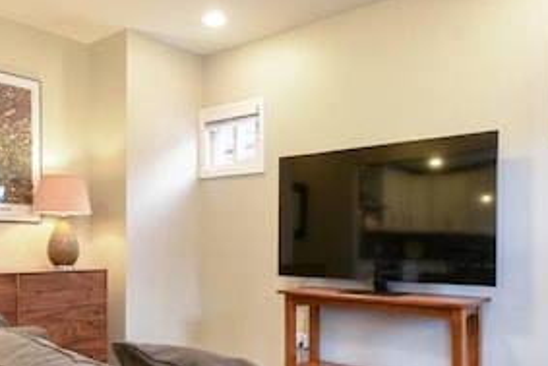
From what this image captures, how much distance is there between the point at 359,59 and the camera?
12.7ft

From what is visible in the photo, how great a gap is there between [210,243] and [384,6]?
2192 millimetres

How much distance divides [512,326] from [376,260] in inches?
33.7

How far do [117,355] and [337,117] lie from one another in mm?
2887

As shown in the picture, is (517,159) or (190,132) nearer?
(517,159)

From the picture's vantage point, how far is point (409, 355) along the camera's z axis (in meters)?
3.39

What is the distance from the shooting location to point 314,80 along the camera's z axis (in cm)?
409

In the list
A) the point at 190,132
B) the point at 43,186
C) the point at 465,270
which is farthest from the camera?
the point at 190,132

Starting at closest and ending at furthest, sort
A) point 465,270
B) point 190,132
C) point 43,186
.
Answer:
point 465,270, point 43,186, point 190,132

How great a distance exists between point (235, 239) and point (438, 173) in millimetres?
1771

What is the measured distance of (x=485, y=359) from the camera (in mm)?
3156

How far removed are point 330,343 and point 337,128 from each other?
1499mm

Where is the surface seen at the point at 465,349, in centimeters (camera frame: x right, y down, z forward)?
(107, 94, 302)

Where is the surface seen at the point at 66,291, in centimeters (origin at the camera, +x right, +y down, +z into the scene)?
(-137, 72, 356)

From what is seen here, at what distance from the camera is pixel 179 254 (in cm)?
442

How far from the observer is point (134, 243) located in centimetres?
409

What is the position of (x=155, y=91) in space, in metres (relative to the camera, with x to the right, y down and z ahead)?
(-0.92, -0.69, 4.40)

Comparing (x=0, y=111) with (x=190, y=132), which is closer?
(x=0, y=111)

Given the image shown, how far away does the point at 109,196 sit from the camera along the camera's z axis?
4195 millimetres

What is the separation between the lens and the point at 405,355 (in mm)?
3411

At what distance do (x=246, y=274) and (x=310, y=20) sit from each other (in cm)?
193

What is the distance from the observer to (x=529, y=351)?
9.88ft

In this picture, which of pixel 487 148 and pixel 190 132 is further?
pixel 190 132
